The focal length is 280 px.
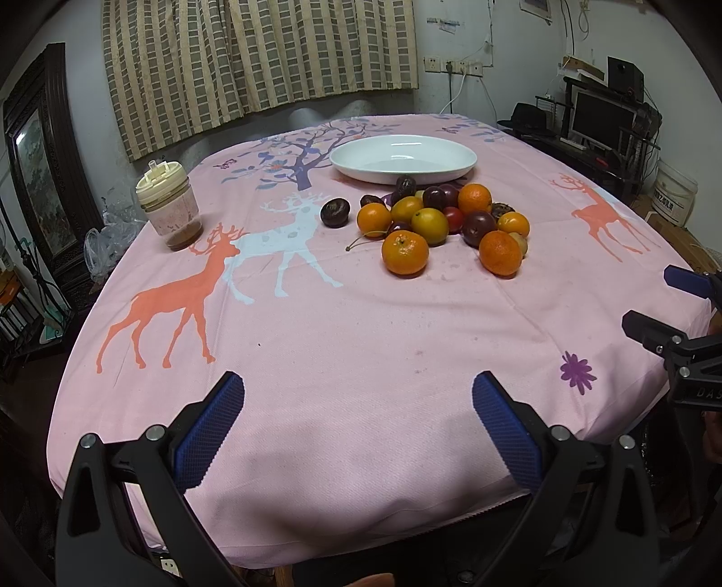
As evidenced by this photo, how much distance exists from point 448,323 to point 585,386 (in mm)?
116

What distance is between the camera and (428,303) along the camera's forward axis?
0.726 ft

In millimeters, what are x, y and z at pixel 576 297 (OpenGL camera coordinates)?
(195, 0, -190)

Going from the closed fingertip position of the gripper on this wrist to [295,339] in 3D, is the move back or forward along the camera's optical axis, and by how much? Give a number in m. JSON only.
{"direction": "forward", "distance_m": 0.080}

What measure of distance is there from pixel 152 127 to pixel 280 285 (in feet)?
4.085

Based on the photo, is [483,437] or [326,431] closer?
[483,437]

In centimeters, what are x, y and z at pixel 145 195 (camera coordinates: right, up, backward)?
(-28.3, 13.6, -27.3)

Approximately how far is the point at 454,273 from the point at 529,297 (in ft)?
0.241

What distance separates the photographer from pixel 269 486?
0.127 metres

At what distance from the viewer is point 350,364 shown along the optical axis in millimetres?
187

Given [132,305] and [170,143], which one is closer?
[132,305]

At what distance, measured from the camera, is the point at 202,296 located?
0.261 m

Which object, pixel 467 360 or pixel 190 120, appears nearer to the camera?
pixel 467 360

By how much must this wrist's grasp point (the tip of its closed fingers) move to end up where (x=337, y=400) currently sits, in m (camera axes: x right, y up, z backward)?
(-0.012, -0.030, -0.036)

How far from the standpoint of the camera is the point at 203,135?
100.2 cm

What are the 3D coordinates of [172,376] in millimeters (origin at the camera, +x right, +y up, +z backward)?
(-157, -67, -192)

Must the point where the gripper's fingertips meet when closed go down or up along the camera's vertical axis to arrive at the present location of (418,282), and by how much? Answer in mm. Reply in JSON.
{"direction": "up", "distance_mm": 48}

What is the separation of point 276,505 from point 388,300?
174 mm

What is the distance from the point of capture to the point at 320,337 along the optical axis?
20.9 cm

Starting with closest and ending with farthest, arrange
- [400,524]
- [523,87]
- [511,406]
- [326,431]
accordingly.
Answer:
[511,406], [400,524], [326,431], [523,87]

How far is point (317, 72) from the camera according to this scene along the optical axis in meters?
0.872

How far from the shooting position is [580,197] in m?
0.334

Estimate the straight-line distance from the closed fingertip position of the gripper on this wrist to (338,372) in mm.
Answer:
57

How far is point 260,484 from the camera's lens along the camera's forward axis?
128 mm

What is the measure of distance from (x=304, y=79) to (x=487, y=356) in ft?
4.189

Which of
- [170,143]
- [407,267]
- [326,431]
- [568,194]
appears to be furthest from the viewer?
[170,143]

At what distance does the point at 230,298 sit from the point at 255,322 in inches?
1.99
